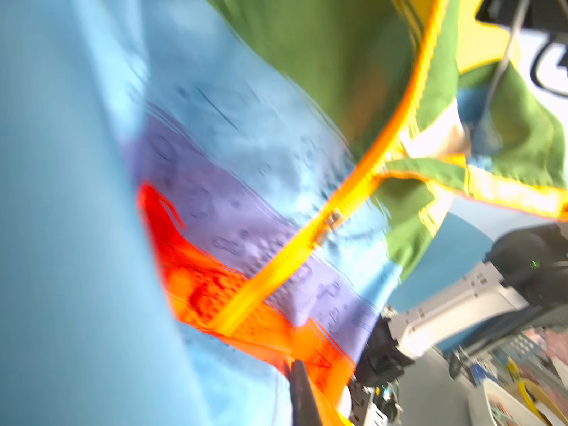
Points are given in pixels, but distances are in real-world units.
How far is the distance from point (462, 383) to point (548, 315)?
47.0 cm

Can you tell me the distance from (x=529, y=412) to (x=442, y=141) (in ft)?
2.902

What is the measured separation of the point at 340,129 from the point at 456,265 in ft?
2.242

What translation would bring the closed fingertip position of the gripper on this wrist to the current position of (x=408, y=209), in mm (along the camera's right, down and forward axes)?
(105, -58, 110)

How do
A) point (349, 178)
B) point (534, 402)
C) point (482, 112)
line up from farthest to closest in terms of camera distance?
point (534, 402), point (482, 112), point (349, 178)

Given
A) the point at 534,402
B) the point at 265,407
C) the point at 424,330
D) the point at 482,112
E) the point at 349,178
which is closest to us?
the point at 265,407

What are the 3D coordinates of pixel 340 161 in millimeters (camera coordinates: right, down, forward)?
(39, -33, 168)

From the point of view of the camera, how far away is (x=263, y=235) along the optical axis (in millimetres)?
181

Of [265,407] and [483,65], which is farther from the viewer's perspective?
[483,65]

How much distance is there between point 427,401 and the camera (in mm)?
525

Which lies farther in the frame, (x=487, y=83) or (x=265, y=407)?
(x=487, y=83)

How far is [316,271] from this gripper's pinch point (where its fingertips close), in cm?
11.5

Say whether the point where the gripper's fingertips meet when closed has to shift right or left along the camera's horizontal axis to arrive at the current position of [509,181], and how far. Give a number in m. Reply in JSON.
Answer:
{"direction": "right", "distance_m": 0.166}

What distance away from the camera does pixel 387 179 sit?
18.0 cm

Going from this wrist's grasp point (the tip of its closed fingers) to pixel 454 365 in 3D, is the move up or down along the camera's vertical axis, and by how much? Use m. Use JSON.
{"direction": "down", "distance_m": 0.348}

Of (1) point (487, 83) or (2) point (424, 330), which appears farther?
(2) point (424, 330)

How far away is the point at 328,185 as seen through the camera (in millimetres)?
171

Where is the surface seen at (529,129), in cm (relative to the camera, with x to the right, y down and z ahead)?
(18.4, -5.8, 18.1)

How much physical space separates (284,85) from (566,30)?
0.614 feet

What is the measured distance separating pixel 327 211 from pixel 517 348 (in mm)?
1094

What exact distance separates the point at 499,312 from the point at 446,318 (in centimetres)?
6.9

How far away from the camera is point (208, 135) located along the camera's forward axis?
15.9 cm

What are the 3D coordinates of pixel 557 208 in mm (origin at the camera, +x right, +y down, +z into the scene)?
(207, -3, 178)

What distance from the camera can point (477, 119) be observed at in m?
0.197

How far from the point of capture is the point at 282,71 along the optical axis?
145mm

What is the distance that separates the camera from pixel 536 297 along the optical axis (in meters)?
0.309

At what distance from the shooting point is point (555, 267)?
30.3 centimetres
